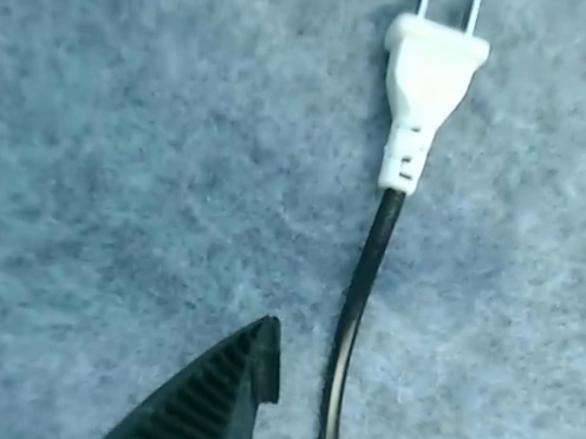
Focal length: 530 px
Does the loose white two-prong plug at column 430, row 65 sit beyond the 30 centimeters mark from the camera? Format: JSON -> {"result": false}
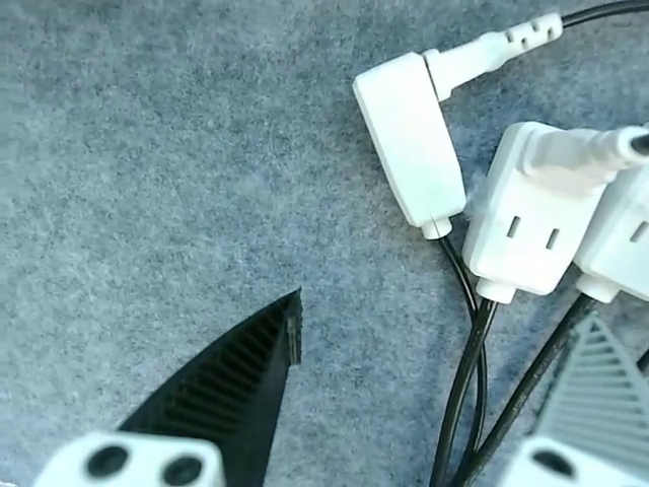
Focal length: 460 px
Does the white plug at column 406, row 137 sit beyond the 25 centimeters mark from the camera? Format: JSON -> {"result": false}
